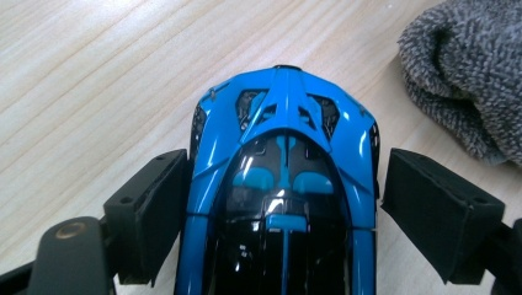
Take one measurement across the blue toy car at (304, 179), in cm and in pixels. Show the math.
True size ~ 5.6 cm
Endpoints: (192, 179), (374, 179)
Apparent size = 374 - 192 = 182 px
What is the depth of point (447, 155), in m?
0.120
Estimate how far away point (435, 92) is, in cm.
11.1
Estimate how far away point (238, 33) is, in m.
0.131
